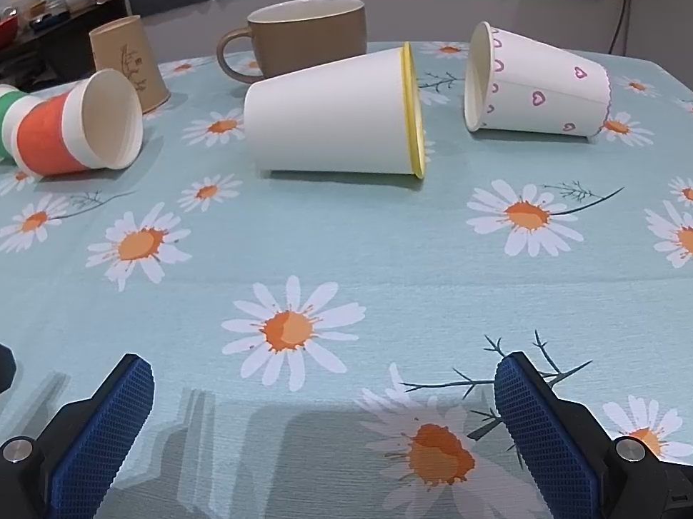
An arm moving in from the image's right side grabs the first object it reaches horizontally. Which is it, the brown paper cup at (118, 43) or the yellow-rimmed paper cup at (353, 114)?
The yellow-rimmed paper cup
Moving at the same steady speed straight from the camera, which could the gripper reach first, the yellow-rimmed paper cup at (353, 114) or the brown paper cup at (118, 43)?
The yellow-rimmed paper cup
